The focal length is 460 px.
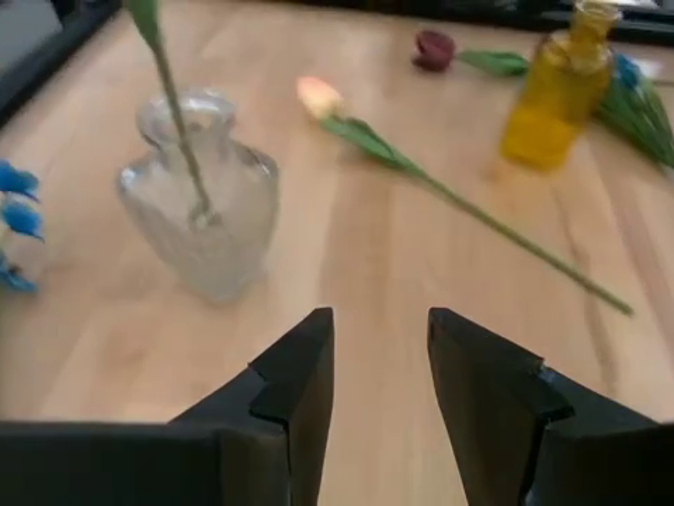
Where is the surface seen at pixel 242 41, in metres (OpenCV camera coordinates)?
(-0.110, -0.245, 0.528)

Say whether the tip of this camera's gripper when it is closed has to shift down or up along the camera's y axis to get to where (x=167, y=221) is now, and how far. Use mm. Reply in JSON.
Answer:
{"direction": "up", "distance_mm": 36}

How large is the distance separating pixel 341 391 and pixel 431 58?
38.6 centimetres

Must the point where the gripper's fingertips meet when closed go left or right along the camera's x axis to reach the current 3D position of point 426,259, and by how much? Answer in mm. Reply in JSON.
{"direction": "right", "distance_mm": 55}

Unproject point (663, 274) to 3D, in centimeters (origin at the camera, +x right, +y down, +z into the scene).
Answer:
(24.7, 1.7, 33.9)

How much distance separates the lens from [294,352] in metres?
0.080

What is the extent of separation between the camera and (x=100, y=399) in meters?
0.257

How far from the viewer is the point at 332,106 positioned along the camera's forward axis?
41.7 cm

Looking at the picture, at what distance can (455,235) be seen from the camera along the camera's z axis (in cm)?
35.3

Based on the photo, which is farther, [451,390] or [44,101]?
[44,101]

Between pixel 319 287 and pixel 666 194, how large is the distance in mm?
324

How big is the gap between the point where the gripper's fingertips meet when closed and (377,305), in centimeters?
20.0

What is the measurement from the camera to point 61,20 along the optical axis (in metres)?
0.549

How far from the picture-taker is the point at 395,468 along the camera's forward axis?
242mm

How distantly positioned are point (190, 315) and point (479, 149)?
0.296 metres

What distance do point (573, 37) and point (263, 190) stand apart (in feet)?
0.886

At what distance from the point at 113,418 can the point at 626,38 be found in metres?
0.706

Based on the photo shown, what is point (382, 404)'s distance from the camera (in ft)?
0.868

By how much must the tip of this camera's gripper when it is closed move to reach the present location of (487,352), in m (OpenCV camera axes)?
(0.016, -0.003, -0.030)

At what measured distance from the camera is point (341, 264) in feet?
1.078

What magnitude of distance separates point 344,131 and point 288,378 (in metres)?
0.363

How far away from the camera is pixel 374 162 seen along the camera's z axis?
1.325 feet

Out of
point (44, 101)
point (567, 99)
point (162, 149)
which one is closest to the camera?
point (162, 149)

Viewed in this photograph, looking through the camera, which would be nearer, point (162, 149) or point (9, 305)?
point (162, 149)

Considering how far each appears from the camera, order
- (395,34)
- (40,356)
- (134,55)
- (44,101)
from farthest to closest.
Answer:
(395,34)
(134,55)
(44,101)
(40,356)

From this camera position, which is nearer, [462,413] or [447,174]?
[462,413]

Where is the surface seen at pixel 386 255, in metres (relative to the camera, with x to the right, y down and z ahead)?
(0.037, 0.002, 0.337)
